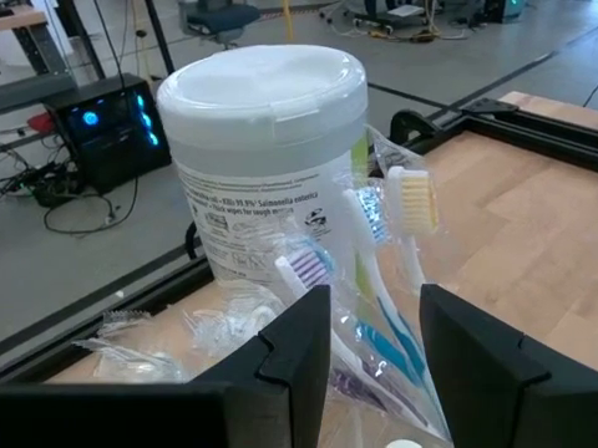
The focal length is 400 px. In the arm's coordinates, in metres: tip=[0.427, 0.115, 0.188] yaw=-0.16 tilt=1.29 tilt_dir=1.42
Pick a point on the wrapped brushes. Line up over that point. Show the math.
Wrapped brushes: pixel (364, 362)
Where the gripper would land: below the picture
Offset right in the picture ≈ 0.000 m
Offset up in the picture ≈ 0.038 m
Picture right, in the arm's axes = (cos(yaw), sin(yaw)) = (cos(-0.16), sin(-0.16)) = (0.987, -0.159)
Picture up, in the arm's axes = (-sin(yaw), cos(yaw)) = (0.159, 0.987)
Move = offset right × picture right + offset up × picture up = 0.000 × (0.987, -0.159) + 0.038 × (0.159, 0.987) = (0.006, 0.038) m
Goal = tip + move = (0.427, 0.115) + (0.006, 0.038) = (0.433, 0.153) m
Distance to move = √(0.006² + 0.038²) = 0.038 m
Lined up before moving (within 0.02 m)? 0.038 ≥ 0.02, so no
